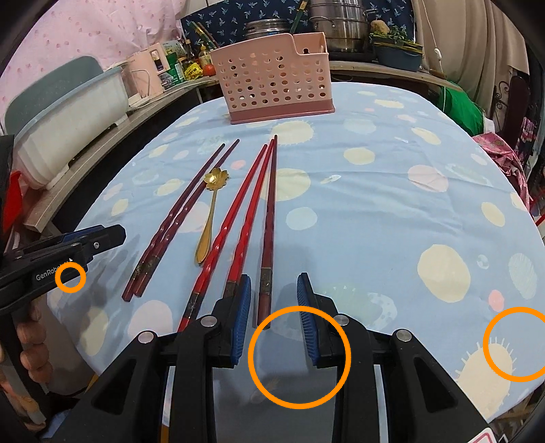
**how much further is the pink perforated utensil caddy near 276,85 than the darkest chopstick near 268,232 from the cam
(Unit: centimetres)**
The pink perforated utensil caddy near 276,85 is 11.3 centimeters farther back.

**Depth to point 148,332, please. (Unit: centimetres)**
Approximately 6.6 centimeters.

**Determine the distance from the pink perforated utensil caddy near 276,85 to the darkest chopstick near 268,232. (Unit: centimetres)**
Looks like 25.3 centimeters.

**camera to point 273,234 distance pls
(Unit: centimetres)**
Close to 15.9 centimeters.

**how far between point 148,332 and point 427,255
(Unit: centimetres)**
Approximately 16.9 centimeters.

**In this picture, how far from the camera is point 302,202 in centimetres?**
Its depth is about 17.7 centimeters.

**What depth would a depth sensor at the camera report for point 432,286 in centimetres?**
Point 432,286 sits about 10.6 centimeters away.

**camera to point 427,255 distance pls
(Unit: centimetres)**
Somewhere near 12.0 centimeters.

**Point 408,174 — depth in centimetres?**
The camera is 17.5 centimeters from point 408,174.

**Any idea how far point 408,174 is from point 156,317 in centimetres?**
I'd say 25.6 centimeters.

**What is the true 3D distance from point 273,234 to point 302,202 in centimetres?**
That's roughly 4.0 centimeters.

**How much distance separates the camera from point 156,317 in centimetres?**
Roughly 13.0 centimeters from the viewpoint.

